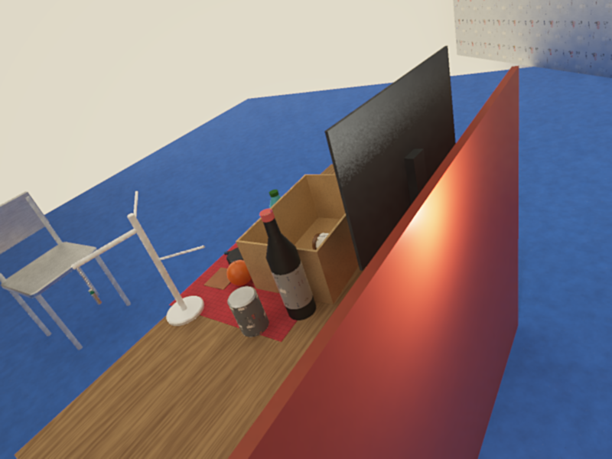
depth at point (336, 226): 102.5 centimetres.
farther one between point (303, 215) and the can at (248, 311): Point (303, 215).
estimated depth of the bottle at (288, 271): 94.3 centimetres.
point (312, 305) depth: 102.4 centimetres.
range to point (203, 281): 129.0 centimetres.
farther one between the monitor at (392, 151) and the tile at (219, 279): The tile.
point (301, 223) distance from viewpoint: 134.0 centimetres.
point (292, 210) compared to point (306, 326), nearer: Point (306, 326).
